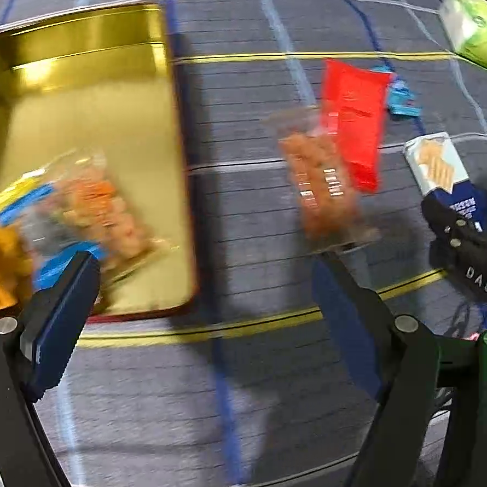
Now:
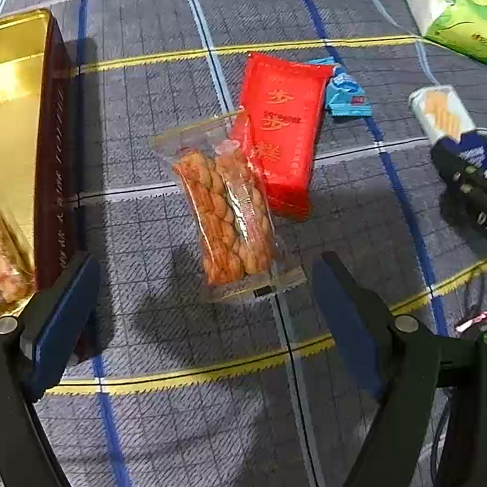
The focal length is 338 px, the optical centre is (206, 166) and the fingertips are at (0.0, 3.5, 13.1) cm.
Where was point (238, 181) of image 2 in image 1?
[332, 158]
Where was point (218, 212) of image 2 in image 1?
[316, 182]
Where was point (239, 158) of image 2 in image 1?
[332, 141]
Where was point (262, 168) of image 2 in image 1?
[342, 151]
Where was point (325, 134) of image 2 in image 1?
[386, 129]
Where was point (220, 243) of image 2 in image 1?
[319, 206]
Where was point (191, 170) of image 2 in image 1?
[297, 147]
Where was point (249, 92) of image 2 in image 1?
[330, 90]
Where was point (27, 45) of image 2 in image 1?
[120, 35]
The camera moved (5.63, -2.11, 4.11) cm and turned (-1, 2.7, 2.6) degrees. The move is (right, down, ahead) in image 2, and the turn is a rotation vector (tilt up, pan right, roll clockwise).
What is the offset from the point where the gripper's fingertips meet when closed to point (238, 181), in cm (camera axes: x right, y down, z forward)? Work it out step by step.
Same point in image 1: (332, 158)
Lens distortion: too large to triangulate
Estimated depth ≈ 17.5 cm
Right of the camera = (x - centre x) · depth / focal length = (238 - 206) · 17.5 / 338 = 1.7 cm
Down from the camera = (y - centre y) · depth / focal length = (181 - 166) · 17.5 / 338 = 0.8 cm
Offset = (right, down, depth) - fingertips = (1.7, 0.8, 17.5) - (0.0, 3.5, 13.1) = (1.7, -2.7, 4.4) cm
Between the fingers? no
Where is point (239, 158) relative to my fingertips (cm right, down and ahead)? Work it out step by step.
Same point in image 1: (332, 141)
Lens distortion: too large to triangulate
Estimated depth ≈ 18.2 cm
Right of the camera = (x - centre x) · depth / focal length = (239 - 206) · 18.2 / 338 = 1.8 cm
Down from the camera = (y - centre y) · depth / focal length = (158 - 166) · 18.2 / 338 = -0.4 cm
Offset = (right, down, depth) - fingertips = (1.8, -0.4, 18.2) - (0.0, 3.5, 13.1) = (1.8, -3.9, 5.1) cm
Between the fingers? no
